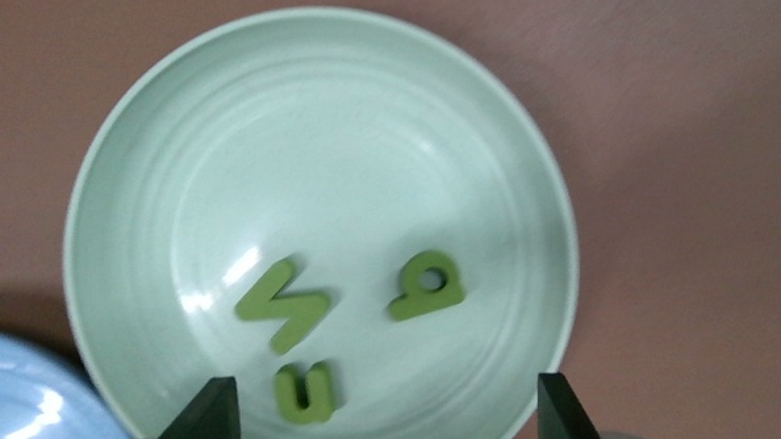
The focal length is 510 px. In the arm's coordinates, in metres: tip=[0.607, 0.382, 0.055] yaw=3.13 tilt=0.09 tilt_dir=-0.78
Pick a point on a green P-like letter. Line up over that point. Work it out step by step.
Green P-like letter: at (430, 285)
Going straight down, the gripper lands at: (405, 331)
Error right in the image ≈ 0.012 m
Error up in the image ≈ 0.019 m
Image right, in the arm's axes = (cos(yaw), sin(yaw)) = (cos(3.13), sin(3.13)) = (-1.000, 0.012)
Image up, in the arm's axes = (-sin(yaw), cos(yaw)) = (-0.012, -1.000)
Move = error right * image right + error up * image up = 0.012 * (-1.000, 0.012) + 0.019 * (-0.012, -1.000) = (-0.012, -0.019) m
New position = tip + move = (0.607, 0.382) + (-0.012, -0.019) = (0.595, 0.363) m
Length of the move = sqrt((-0.012)^2 + (-0.019)^2) = 0.022 m
Already lined up (within 0.02 m)? 0.022 >= 0.02, so no
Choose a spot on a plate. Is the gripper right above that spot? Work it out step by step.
Plate: at (305, 151)
Going straight down, the gripper lands at: (405, 331)
Error right in the image ≈ -0.040 m
Error up in the image ≈ 0.077 m
Image right, in the arm's axes = (cos(yaw), sin(yaw)) = (cos(3.13), sin(3.13)) = (-1.000, 0.012)
Image up, in the arm's axes = (-sin(yaw), cos(yaw)) = (-0.012, -1.000)
Move = error right * image right + error up * image up = -0.040 * (-1.000, 0.012) + 0.077 * (-0.012, -1.000) = (0.039, -0.077) m
New position = tip + move = (0.607, 0.382) + (0.039, -0.077) = (0.646, 0.305) m
Length of the move = sqrt(0.039^2 + (-0.077)^2) = 0.086 m
Lined up (within 0.02 m)? 0.086 >= 0.02, so no
